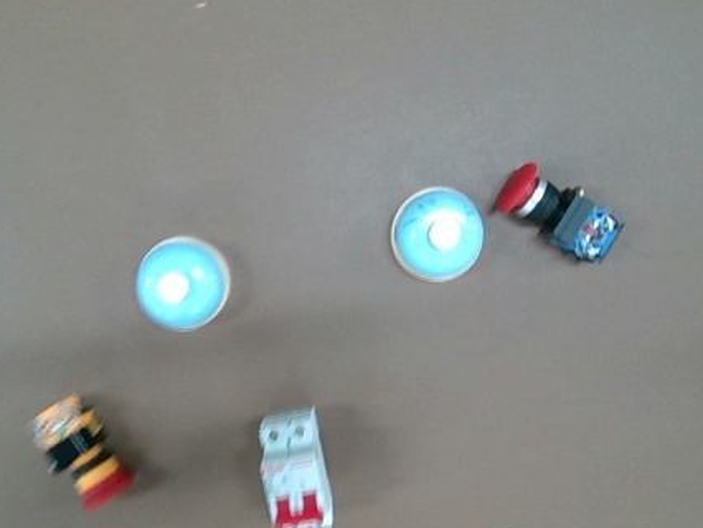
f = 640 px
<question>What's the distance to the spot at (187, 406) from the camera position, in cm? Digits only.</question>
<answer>45.7</answer>
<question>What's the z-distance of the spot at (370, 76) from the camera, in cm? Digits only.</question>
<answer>45.3</answer>
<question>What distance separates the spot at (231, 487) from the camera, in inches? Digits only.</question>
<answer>18.1</answer>
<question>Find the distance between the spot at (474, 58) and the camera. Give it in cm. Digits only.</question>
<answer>45.5</answer>
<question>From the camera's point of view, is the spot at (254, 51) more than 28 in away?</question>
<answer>no</answer>
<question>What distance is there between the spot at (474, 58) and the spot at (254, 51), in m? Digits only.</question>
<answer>0.152</answer>
